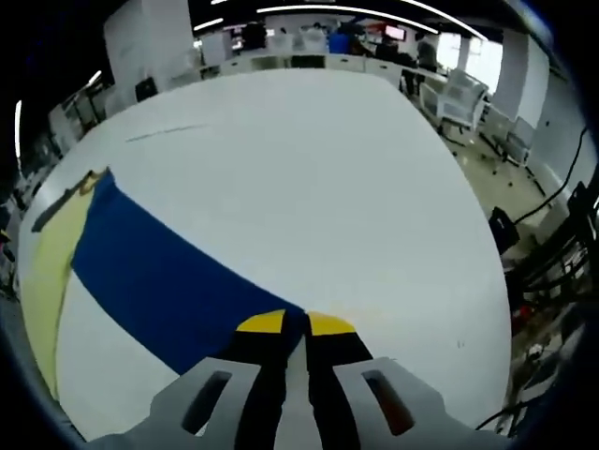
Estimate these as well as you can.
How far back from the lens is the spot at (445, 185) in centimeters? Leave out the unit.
19.7
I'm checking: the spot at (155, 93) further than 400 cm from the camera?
No.
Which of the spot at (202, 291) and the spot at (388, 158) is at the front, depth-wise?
spot at (202, 291)
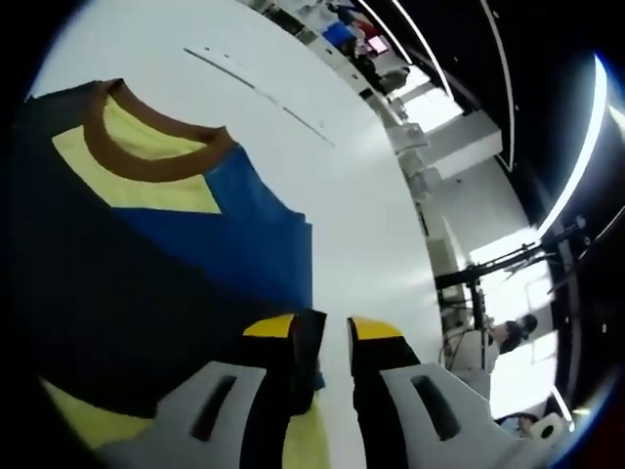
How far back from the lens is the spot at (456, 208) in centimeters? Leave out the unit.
378.0
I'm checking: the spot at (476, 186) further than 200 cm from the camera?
Yes.
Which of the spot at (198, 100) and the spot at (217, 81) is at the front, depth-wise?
spot at (198, 100)
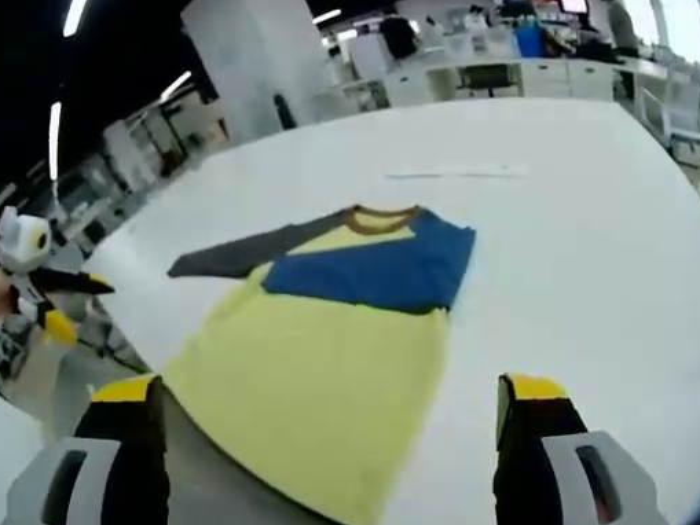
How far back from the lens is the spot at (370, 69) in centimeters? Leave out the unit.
217.4
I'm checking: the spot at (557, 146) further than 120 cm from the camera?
No.
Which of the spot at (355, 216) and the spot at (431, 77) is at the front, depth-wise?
spot at (355, 216)
